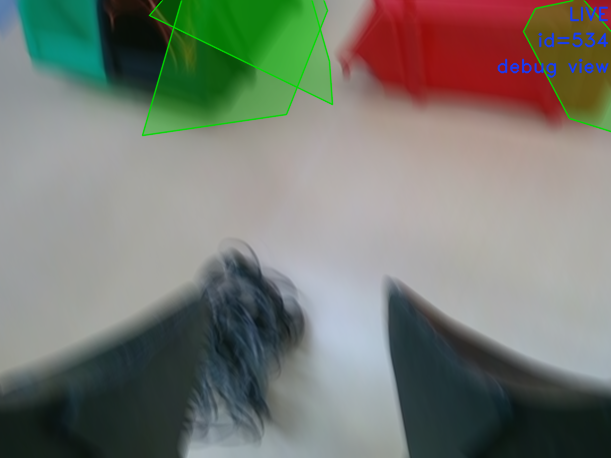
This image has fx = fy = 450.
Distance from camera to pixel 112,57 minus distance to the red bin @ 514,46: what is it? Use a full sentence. Taking the red bin @ 514,46 as the reference, pixel 112,57 is farther away by 13.5 cm.
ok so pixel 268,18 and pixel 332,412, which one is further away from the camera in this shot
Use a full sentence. Between pixel 332,412 and pixel 268,18, the one that lies farther from the camera is pixel 268,18.
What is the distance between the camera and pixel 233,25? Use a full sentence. By my estimate, pixel 233,25 is 35.3 cm from the camera.
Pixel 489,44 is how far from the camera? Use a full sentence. The distance between the camera and pixel 489,44 comes out to 25.7 cm.
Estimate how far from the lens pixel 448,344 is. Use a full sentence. Pixel 448,344 is at a depth of 9.3 cm.
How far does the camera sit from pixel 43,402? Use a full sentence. From the lens, pixel 43,402 is about 5.9 cm away.
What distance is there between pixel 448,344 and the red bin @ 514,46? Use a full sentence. The actual distance between pixel 448,344 and the red bin @ 514,46 is close to 22.1 cm.
